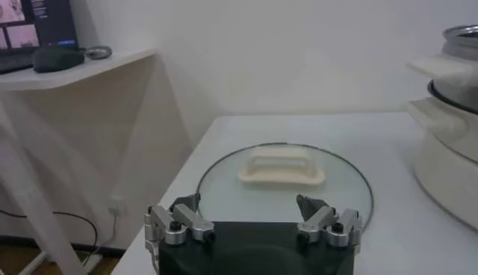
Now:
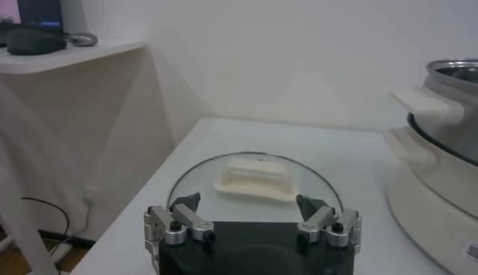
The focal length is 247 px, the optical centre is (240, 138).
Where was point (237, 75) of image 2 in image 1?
[247, 71]
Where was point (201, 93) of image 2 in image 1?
[214, 93]
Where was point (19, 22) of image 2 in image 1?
[37, 44]
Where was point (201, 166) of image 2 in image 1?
[223, 161]
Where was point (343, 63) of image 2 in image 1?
[352, 46]
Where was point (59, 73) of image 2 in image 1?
[76, 89]
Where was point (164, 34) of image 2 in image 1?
[173, 39]
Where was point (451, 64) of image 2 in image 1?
[468, 30]
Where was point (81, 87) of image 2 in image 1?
[98, 100]
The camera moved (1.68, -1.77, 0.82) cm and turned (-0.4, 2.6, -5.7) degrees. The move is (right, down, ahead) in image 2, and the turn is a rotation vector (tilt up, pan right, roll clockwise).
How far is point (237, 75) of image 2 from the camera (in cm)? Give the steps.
In image 1: (247, 71)
Lens distortion: small
Without the rotation = (247, 71) rotated by (0.4, -2.6, 5.7) degrees = (243, 70)
Disparity in x = 243 - 237 = 6 px, too small to triangulate
Estimated depth ≈ 66.4 cm
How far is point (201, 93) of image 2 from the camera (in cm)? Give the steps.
In image 1: (214, 93)
Lens distortion: small
Without the rotation = (214, 93) rotated by (0.4, -2.6, 5.7) degrees = (207, 88)
Disparity in x = 207 - 201 = 6 px, too small to triangulate
Estimated depth ≈ 70.9 cm
